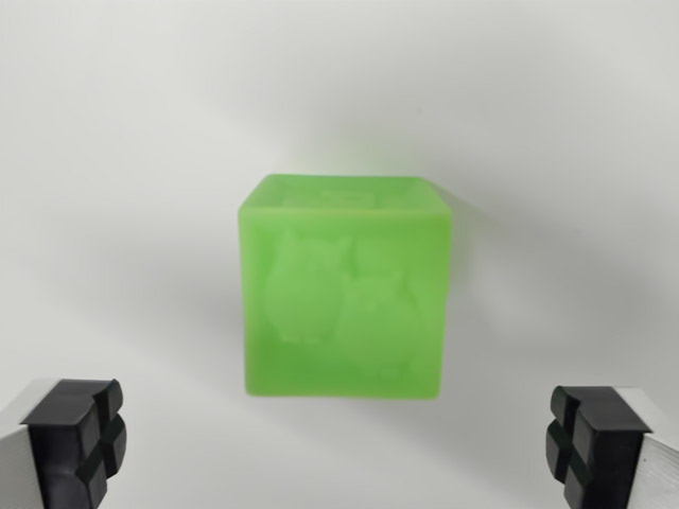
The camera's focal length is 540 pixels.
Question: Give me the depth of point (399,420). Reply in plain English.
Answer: Around 203 mm.

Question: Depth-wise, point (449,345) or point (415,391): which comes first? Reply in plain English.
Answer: Looks like point (415,391).

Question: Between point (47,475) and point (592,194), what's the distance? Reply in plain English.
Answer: They're about 169 mm apart.

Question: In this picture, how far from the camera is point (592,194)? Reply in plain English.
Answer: Looks like 179 mm.

